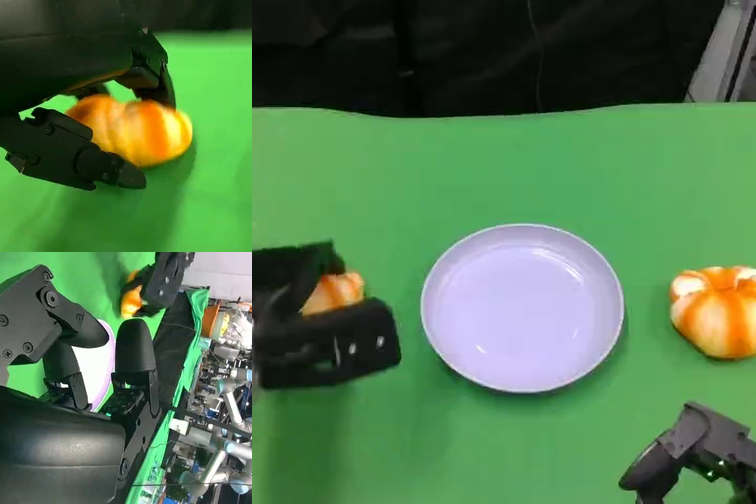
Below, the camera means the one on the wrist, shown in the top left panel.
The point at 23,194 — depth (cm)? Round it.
Close to 17 centimeters.
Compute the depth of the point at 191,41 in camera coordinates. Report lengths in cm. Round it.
It's about 44 centimeters away.
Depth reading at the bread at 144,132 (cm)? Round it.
It's roughly 14 centimeters from the lens.
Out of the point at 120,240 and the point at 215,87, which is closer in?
Closer: the point at 120,240
